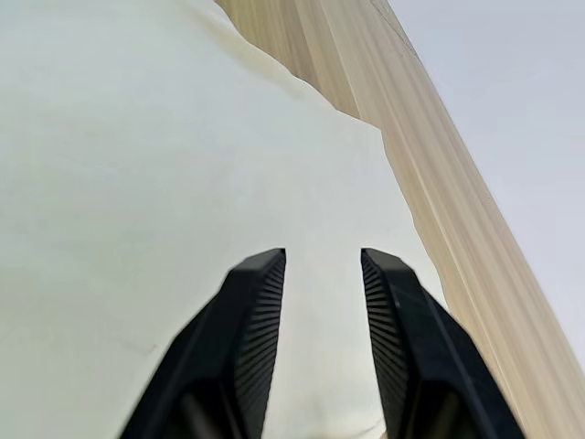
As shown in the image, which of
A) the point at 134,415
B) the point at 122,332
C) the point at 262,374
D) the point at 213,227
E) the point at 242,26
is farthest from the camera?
the point at 242,26

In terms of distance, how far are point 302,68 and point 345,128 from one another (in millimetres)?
93

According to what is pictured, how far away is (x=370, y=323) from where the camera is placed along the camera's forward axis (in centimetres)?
8.1

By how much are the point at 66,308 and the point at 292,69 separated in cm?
33.7

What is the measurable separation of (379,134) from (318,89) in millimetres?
132

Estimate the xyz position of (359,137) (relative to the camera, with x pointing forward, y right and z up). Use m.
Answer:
(0.378, 0.081, 0.134)

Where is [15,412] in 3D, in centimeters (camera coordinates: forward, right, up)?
(8.2, -8.7, -5.4)

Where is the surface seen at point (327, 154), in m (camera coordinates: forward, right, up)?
(0.295, 0.029, 0.087)

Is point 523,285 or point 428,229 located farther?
point 523,285

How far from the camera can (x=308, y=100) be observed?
324mm

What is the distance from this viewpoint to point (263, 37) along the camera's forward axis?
1.050 feet

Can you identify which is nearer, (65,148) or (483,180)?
(65,148)

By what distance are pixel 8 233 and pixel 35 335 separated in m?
0.04

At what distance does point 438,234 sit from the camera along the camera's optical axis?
42.2 centimetres

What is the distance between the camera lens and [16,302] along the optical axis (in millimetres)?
93

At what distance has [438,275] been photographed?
0.35 metres

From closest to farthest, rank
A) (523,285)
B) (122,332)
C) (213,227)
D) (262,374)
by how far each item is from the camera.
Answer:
1. (262,374)
2. (122,332)
3. (213,227)
4. (523,285)

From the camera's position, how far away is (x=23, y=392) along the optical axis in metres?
0.09

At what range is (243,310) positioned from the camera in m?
0.06

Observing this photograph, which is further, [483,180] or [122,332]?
[483,180]

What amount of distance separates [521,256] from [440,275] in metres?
0.39

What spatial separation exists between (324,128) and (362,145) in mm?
76

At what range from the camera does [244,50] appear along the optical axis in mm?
277
